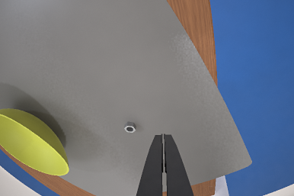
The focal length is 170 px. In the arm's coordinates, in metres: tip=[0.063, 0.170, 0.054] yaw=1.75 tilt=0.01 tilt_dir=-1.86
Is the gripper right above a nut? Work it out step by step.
Nut: at (128, 128)
Going straight down, the gripper lands at: (162, 80)
Gap right in the image ≈ -0.045 m
Gap up in the image ≈ -0.072 m
Image right, in the arm's axes = (cos(yaw), sin(yaw)) = (cos(1.75), sin(1.75)) = (-0.178, 0.984)
Image up, in the arm's axes = (-sin(yaw), cos(yaw)) = (-0.984, -0.178)
Move = gap right × image right + gap up × image up = -0.045 × (-0.178, 0.984) + (-0.072) × (-0.984, -0.178) = (0.079, -0.031) m
New position = tip + move = (0.063, 0.170) + (0.079, -0.031) = (0.142, 0.139) m
Length of the move = √(0.079² + (-0.031)²) = 0.085 m
Lined up (within 0.02 m)? 0.085 ≥ 0.02, so no
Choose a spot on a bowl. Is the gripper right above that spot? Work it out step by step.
Bowl: at (28, 142)
Going straight down, the gripper lands at: (162, 80)
Gap right in the image ≈ -0.250 m
Gap up in the image ≈ -0.129 m
Image right, in the arm's axes = (cos(yaw), sin(yaw)) = (cos(1.75), sin(1.75)) = (-0.178, 0.984)
Image up, in the arm's axes = (-sin(yaw), cos(yaw)) = (-0.984, -0.178)
Move = gap right × image right + gap up × image up = -0.250 × (-0.178, 0.984) + (-0.129) × (-0.984, -0.178) = (0.171, -0.223) m
New position = tip + move = (0.063, 0.170) + (0.171, -0.223) = (0.234, -0.053) m
Length of the move = √(0.171² + (-0.223)²) = 0.281 m
Lined up (within 0.02 m)? 0.281 ≥ 0.02, so no
